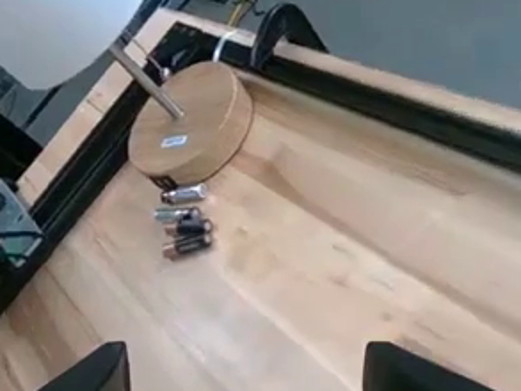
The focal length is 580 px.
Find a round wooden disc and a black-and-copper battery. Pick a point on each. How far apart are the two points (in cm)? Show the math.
Round wooden disc: pixel (180, 150), depth ≈ 57.2 cm
Black-and-copper battery: pixel (187, 246), depth ≈ 54.2 cm
Difference in the image plane ≈ 9.6 cm
Depth difference = 57.2 − 54.2 = 3.0 cm
Straight-line distance = √(difference in the image plane² + depth difference²) = √(9.6² + 3.0²) = 10.1 cm
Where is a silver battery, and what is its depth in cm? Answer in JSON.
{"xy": [187, 194], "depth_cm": 56.9}
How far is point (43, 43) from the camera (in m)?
0.445
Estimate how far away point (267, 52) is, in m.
0.574
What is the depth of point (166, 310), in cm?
53.0
